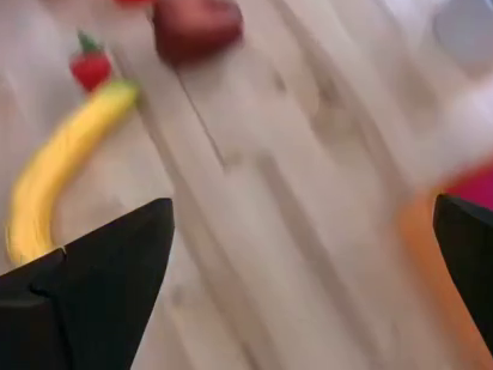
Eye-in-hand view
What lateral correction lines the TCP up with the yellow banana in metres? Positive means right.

-0.172

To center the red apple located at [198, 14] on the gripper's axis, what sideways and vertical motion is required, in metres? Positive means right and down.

-0.074, -0.049

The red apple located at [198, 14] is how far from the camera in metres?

0.314

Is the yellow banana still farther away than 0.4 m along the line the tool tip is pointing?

no

